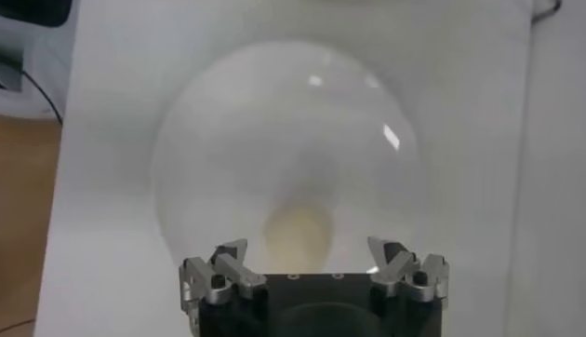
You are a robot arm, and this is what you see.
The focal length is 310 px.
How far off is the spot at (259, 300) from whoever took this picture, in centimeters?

14.6

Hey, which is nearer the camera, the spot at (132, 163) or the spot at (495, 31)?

spot at (132, 163)

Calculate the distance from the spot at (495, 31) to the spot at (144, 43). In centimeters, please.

47.2

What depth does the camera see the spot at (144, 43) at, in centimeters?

33.6

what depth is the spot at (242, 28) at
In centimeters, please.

35.9

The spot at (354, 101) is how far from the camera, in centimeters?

37.8

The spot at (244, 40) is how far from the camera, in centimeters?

36.0

